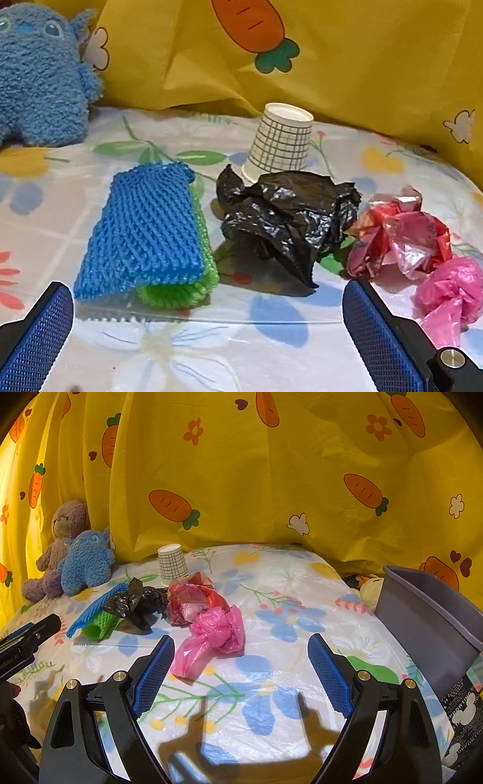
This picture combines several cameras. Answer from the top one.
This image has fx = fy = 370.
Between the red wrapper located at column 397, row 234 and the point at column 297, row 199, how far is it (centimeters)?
8.5

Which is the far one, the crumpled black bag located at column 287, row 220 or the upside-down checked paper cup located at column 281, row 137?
upside-down checked paper cup

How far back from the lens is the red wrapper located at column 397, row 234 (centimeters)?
25.8

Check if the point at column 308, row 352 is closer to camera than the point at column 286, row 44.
yes

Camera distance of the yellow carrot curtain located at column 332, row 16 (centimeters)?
44.4

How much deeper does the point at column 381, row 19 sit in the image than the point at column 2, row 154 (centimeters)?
9.4

